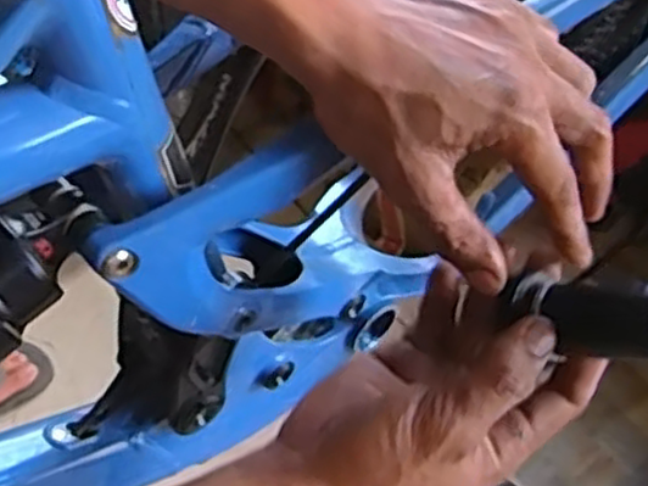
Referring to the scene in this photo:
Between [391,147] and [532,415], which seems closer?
[391,147]

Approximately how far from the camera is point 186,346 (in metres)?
0.44

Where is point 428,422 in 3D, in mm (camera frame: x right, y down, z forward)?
(42, 72, 344)

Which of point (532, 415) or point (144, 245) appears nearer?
point (144, 245)

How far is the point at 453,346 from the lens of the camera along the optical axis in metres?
0.40

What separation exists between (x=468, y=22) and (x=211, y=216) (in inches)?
5.17

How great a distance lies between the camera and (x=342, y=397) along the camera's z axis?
0.39 m

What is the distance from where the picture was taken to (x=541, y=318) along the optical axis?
0.35 metres

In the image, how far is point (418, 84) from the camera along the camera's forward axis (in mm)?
325

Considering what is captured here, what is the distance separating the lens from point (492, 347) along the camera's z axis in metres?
0.35

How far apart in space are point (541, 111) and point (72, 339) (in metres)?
1.14

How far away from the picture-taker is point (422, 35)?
0.33 meters

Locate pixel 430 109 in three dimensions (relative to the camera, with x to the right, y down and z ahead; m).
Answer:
(0.041, -0.051, 0.325)

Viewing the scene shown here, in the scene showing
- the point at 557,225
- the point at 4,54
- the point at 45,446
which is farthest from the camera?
the point at 45,446

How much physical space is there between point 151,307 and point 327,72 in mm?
122

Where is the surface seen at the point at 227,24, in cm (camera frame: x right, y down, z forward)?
(-3.8, -8.5, 33.7)

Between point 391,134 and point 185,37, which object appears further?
point 185,37

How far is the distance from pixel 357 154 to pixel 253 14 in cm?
6.8

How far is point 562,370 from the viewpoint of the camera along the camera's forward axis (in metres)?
0.38

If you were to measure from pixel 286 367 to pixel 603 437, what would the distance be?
87.7cm

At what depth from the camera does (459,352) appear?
40.2 centimetres

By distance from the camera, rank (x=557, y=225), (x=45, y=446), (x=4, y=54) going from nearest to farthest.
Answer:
(x=4, y=54) < (x=557, y=225) < (x=45, y=446)

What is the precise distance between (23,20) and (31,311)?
0.12 metres
